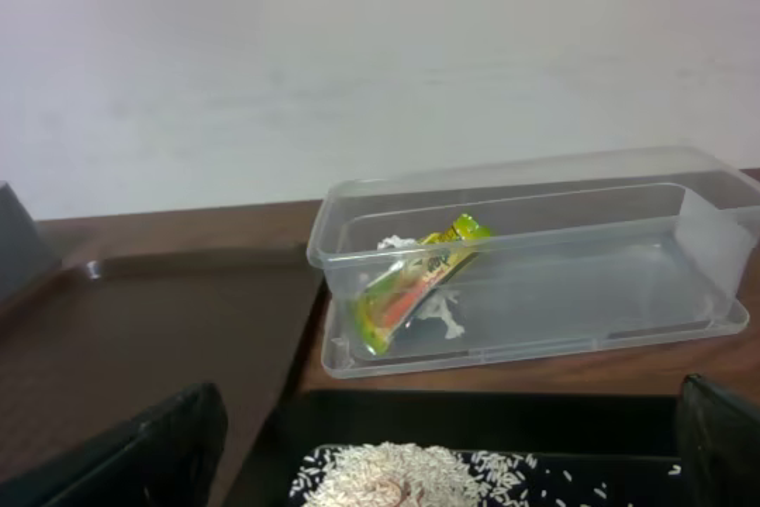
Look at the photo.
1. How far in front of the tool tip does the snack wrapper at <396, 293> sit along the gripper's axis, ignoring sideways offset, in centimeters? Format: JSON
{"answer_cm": 21.9}
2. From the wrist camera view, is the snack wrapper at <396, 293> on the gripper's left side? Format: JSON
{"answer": true}
